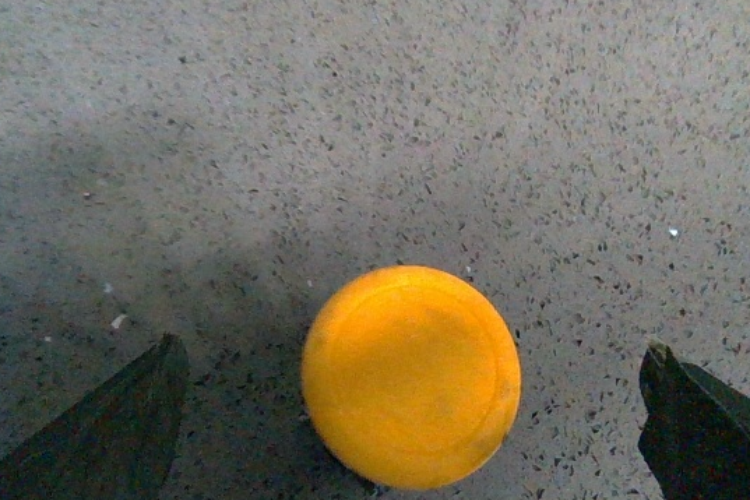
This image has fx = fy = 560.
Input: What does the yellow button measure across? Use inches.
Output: 1.4
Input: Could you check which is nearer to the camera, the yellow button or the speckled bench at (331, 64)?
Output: yellow button
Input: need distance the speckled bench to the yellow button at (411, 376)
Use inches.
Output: 5.9
